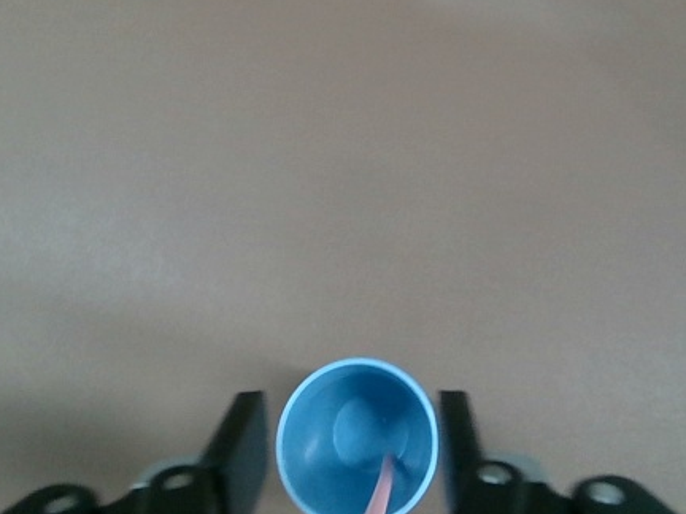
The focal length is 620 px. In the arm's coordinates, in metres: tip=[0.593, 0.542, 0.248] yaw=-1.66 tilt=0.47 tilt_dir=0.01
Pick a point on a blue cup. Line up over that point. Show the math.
Blue cup: pixel (358, 410)
Going straight down, the gripper lands at: (390, 422)
Offset right in the image ~ -0.019 m
Offset up in the image ~ 0.007 m
Image right, in the arm's axes = (cos(yaw), sin(yaw)) = (cos(-1.66), sin(-1.66)) = (-0.089, -0.996)
Image up, in the arm's axes = (-sin(yaw), cos(yaw)) = (0.996, -0.089)
Move = offset right * image right + offset up * image up = -0.019 * (-0.089, -0.996) + 0.007 * (0.996, -0.089) = (0.009, 0.018) m
Target = tip + move = (0.593, 0.542) + (0.009, 0.018) = (0.602, 0.560) m
Length of the move = sqrt(0.009**2 + 0.018**2) = 0.02012 m
Lined up to begin with (within 0.02 m)? 0.02012 >= 0.02, so no
